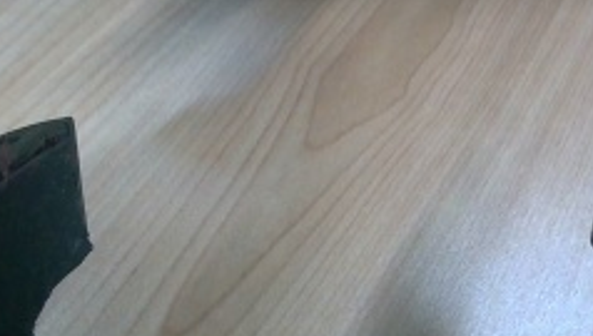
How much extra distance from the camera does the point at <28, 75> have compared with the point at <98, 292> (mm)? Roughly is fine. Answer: 24
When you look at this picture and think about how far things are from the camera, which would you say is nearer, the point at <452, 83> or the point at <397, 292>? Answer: point at <397, 292>
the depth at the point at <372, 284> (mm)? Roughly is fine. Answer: 132
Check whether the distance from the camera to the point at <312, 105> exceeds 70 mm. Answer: yes
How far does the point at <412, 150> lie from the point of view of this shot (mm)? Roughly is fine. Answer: 149
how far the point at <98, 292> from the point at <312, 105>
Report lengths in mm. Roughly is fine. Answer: 73
